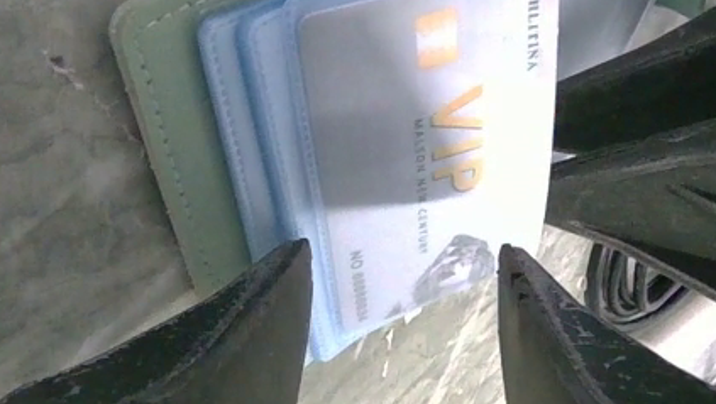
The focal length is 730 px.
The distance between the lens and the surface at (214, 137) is 0.137 meters.
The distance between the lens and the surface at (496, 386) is 0.280 meters.
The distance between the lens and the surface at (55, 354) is 0.137 meters.
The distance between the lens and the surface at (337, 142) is 0.144 meters.
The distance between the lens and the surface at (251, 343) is 0.106 meters.
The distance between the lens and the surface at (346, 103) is 0.139 meters.
